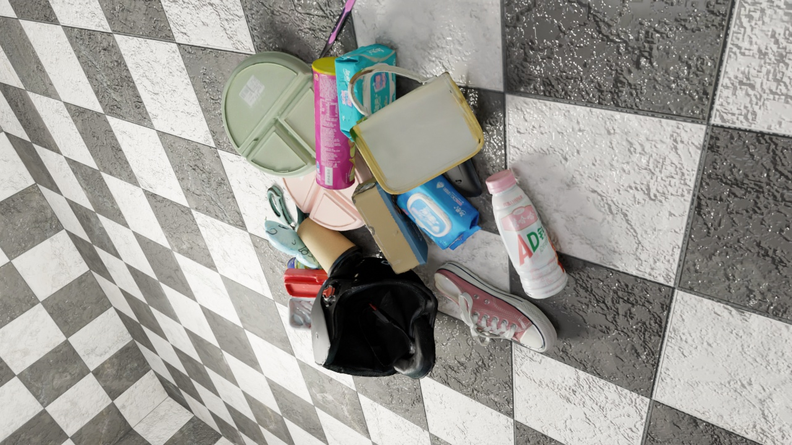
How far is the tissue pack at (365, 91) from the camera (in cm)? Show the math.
Opposite edges: (344, 54), (352, 140)
Actual size parallel to the image plane ≈ 12.9 cm
Size in pixels = √((352 - 344)² + (140 - 54)²) = 86 px
Focal length ≈ 570 px
Distance = focal length · actual size / size in pixels = 570 · 12.9 / 86 = 85.5 cm
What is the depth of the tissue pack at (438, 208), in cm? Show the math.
Opposite edges: (415, 187), (467, 239)
Actual size parallel to the image plane ≈ 12.1 cm
Size in pixels = √((467 - 415)² + (239 - 187)²) = 74 px
Distance = focal length · actual size / size in pixels = 570 · 12.1 / 74 = 93.2 cm
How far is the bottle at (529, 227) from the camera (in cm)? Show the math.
Opposite edges: (496, 173), (551, 296)
Actual size parallel to the image plane ≈ 20.1 cm
Size in pixels = √((551 - 496)² + (296 - 173)²) = 135 px
Distance = focal length · actual size / size in pixels = 570 · 20.1 / 135 = 84.9 cm
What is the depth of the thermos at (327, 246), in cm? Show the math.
Opposite edges: (305, 218), (342, 260)
Actual size parallel to the image plane ≈ 11.6 cm
Size in pixels = √((342 - 305)² + (260 - 218)²) = 56 px
Distance = focal length · actual size / size in pixels = 570 · 11.6 / 56 = 118.1 cm
